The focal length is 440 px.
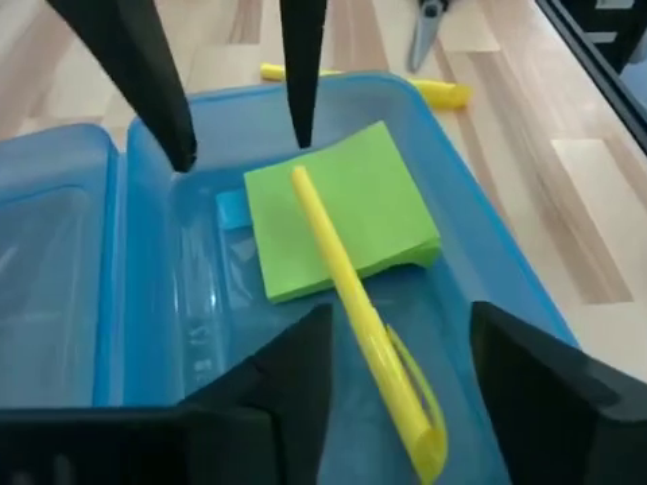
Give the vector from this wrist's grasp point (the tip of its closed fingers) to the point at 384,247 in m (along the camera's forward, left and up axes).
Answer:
(0.073, -0.006, 0.018)

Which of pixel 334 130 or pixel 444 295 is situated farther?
pixel 334 130

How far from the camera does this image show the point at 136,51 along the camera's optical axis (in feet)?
0.386

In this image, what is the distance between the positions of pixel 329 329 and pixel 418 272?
109 mm

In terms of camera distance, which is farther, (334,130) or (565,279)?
(334,130)

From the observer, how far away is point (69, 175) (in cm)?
22.4

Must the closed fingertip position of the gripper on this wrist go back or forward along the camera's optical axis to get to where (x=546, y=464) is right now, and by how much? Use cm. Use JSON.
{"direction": "back", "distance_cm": 4.1}

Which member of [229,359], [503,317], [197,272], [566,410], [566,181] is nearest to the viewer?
[566,410]

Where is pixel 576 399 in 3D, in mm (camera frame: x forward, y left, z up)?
(59, -36, -22)

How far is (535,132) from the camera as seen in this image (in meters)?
0.256

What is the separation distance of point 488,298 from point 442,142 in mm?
74

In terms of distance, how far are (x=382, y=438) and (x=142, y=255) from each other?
4.74 inches

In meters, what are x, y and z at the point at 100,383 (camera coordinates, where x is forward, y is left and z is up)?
(0.170, 0.083, -0.053)

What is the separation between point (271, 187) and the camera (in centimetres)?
21.5

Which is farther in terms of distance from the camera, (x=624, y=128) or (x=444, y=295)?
(x=624, y=128)

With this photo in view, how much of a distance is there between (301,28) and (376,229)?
0.301 feet

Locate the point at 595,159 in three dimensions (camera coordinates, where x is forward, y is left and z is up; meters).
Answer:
(0.240, -0.158, 0.048)

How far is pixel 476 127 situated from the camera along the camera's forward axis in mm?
260

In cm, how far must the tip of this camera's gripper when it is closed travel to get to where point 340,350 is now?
7.3

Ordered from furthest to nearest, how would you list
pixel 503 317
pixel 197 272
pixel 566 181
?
pixel 566 181 → pixel 197 272 → pixel 503 317

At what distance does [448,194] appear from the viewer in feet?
0.642

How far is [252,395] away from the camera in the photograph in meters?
0.063

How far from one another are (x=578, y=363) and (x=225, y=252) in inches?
6.53

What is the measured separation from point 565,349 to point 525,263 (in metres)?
0.089

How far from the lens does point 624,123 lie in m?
0.259

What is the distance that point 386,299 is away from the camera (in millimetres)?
189

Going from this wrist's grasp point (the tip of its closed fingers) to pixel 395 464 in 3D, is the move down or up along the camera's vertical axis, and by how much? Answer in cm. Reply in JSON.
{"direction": "down", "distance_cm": 5.7}
